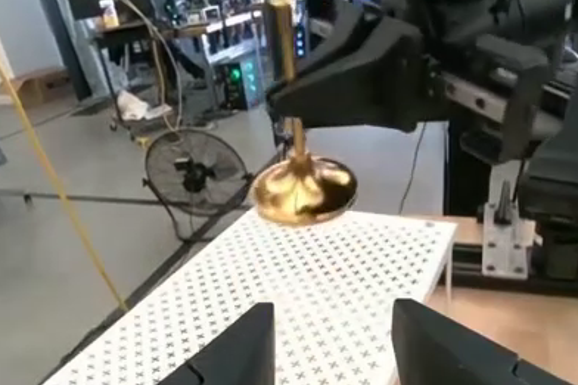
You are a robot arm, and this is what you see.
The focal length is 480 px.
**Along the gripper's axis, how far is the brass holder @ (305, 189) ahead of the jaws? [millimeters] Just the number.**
172

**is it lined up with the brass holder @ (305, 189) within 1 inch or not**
Yes.

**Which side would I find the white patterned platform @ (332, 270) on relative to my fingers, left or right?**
right

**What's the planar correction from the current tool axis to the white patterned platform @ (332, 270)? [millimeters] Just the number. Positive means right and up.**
28, -111

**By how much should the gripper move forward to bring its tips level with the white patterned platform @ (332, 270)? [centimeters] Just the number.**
27.0

